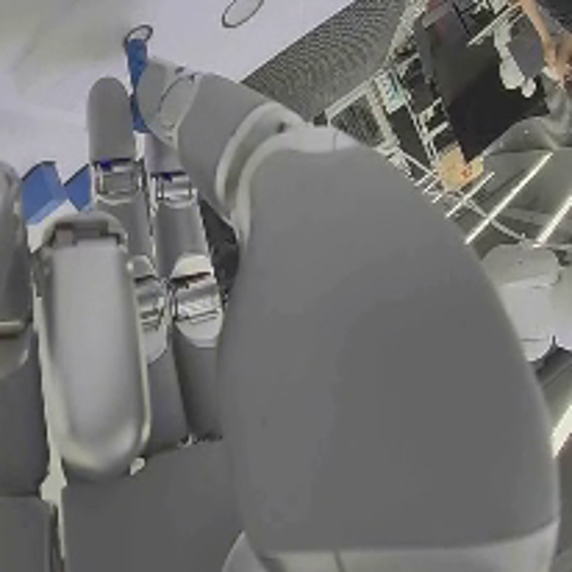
which is nearer, pixel <54, 40> or pixel <48, 184>
Answer: Pixel <54, 40>
What's the z-distance of pixel <240, 45> from the camera? Roughly is fine.
Answer: 7 inches
Depth of pixel <112, 65> from the viewer? Roughly is fine.
Answer: 5 inches
Determine whether pixel <54, 131> is positioned farther from the camera than pixel <512, 43>.
Answer: No
At what distance from the camera does pixel <334, 9> appear? Roughly is fine.
Answer: 9 inches
What distance is there between pixel <48, 184> and pixel <240, 45>? Roughly is fine.
Answer: 5 inches
